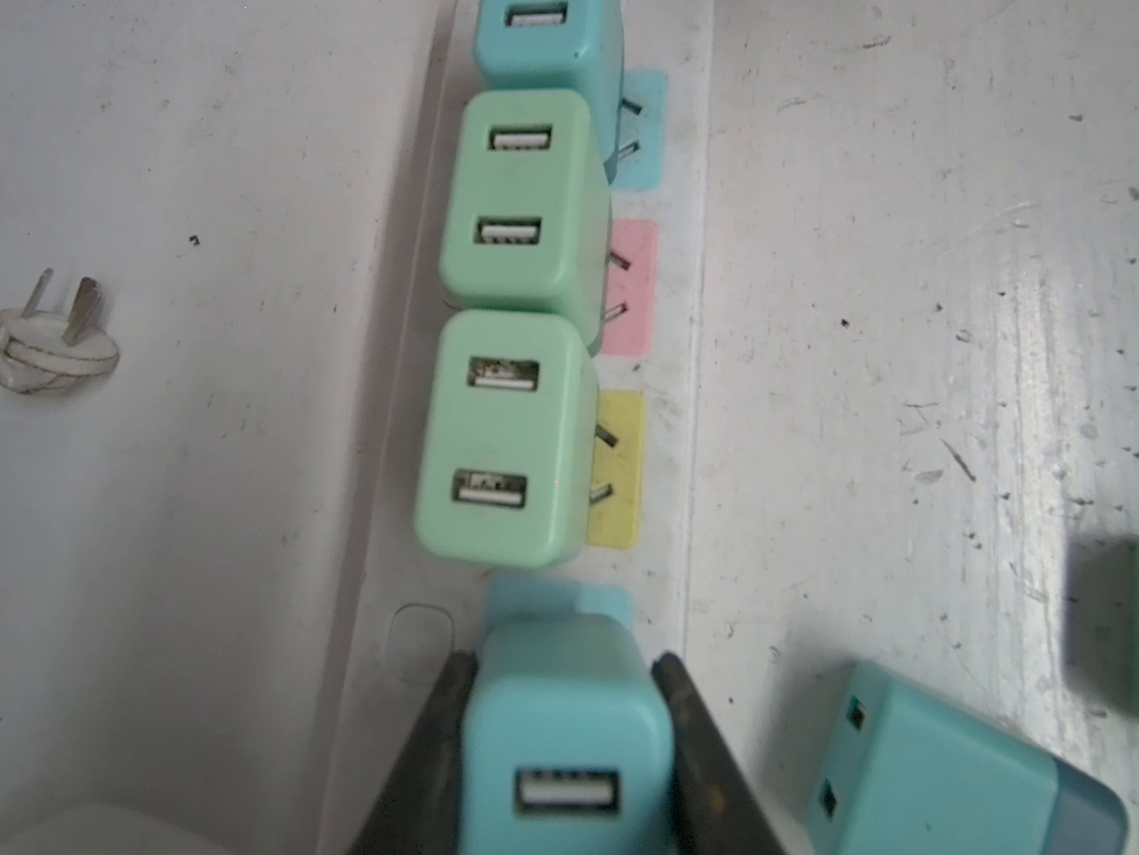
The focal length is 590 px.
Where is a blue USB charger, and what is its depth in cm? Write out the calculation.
Location: (562, 747)
Opposite edges: (460, 726), (671, 726)
Span in pixels = 671 − 460 = 211 px
Actual span ≈ 2.6 cm
Distance = focal length × actual span ÷ span in pixels = 590 × 2.6 ÷ 211 = 7.3 cm
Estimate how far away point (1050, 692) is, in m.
0.14
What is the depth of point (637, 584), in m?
0.13
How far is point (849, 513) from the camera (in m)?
0.15
